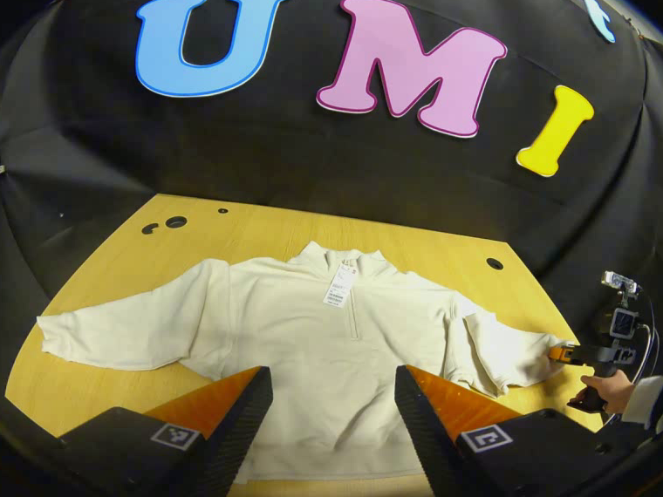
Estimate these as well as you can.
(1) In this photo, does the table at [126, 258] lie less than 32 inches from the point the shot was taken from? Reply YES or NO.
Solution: YES
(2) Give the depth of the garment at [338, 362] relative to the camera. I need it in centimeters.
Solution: 37.4 centimeters
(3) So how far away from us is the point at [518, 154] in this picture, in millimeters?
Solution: 520 millimeters
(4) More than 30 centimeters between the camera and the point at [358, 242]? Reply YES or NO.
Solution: YES
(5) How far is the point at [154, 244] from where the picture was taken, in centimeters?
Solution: 53.4 centimeters
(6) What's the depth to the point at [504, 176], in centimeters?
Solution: 57.8 centimeters
